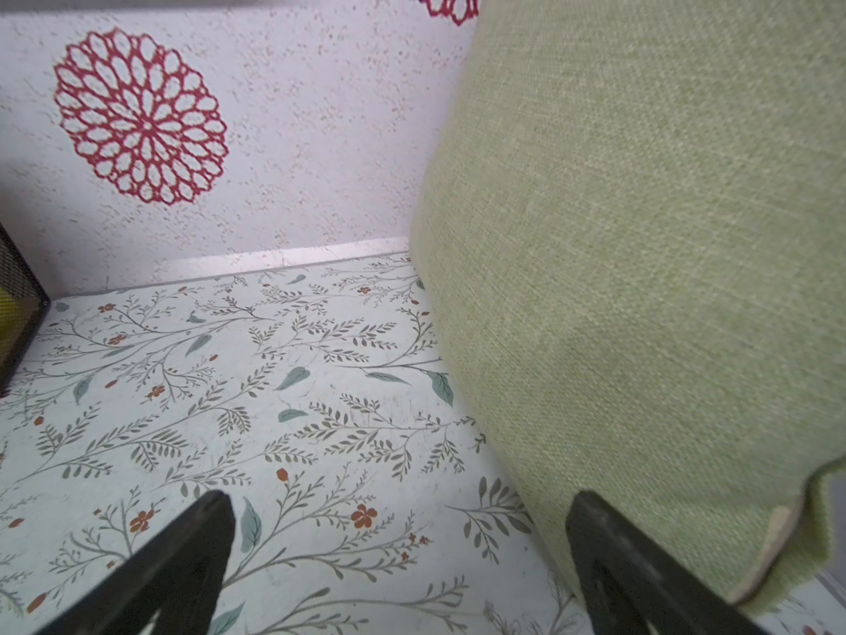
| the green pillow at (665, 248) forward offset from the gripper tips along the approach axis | 57 mm |
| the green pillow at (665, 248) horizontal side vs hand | right |
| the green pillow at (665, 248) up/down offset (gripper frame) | 51 mm up |
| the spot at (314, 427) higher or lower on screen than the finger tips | higher |
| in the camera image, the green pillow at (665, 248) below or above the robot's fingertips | above |
